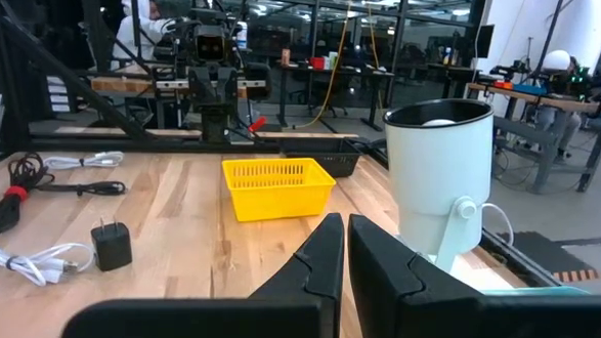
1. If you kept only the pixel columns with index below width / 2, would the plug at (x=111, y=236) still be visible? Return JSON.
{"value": "yes"}
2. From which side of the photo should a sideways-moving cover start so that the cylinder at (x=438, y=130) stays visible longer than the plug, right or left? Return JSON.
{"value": "left"}
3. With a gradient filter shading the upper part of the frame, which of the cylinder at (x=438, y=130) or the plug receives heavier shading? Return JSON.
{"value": "the cylinder"}
